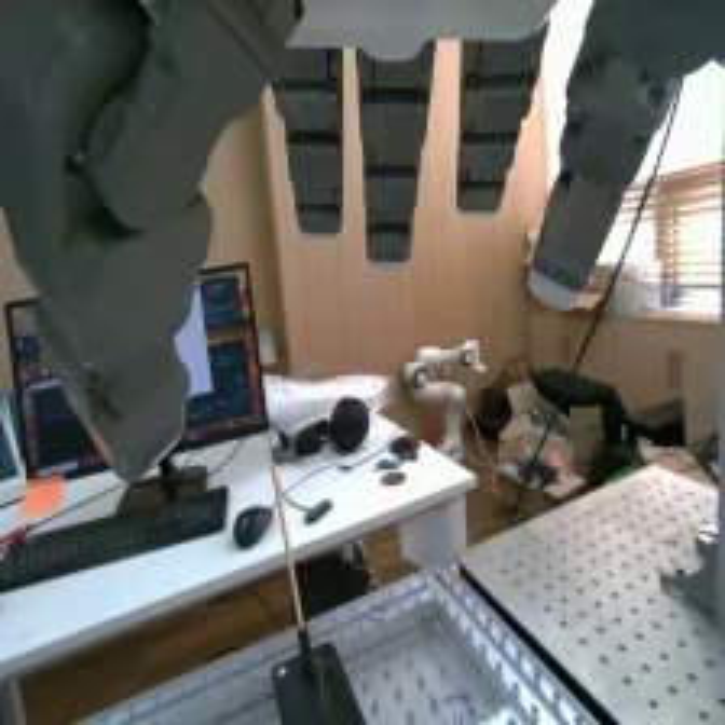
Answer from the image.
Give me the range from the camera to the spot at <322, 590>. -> Approx. 124 cm
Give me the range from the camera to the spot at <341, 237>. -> Approx. 275 cm
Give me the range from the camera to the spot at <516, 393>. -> Approx. 262 cm
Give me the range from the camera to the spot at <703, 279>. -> Approx. 242 cm
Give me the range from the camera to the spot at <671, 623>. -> Approx. 45 cm
